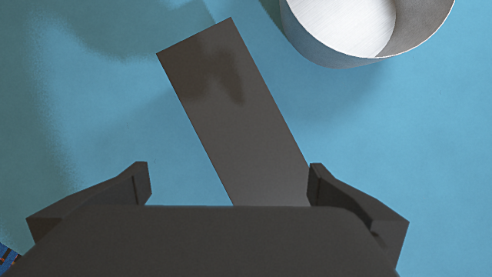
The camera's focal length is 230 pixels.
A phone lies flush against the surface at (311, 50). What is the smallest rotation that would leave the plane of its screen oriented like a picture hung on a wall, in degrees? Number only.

11

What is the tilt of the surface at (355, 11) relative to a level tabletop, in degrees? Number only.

0

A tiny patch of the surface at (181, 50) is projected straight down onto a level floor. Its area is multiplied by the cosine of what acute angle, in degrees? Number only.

0

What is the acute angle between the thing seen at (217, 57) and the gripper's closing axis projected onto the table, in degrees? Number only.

62

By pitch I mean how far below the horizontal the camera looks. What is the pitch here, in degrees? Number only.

87

